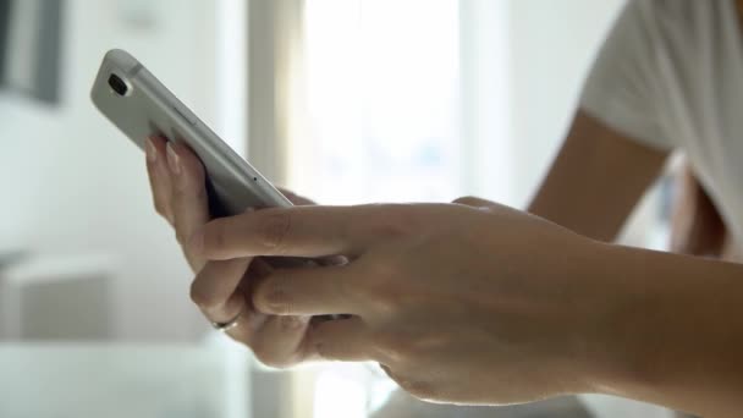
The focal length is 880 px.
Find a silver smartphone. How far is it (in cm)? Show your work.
Position in the image: (179, 125)
Edges: (100, 66), (289, 205)
Span in the image = sqrt((289 - 100)**2 + (205 - 66)**2) = 235 px
Physical span ~ 10.2 cm
Distance = focal length * physical span / span in the image = 880 * 10.2 / 235 = 38.2 cm
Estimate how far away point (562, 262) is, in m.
0.329
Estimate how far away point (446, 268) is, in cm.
33.5
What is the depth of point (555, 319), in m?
0.325
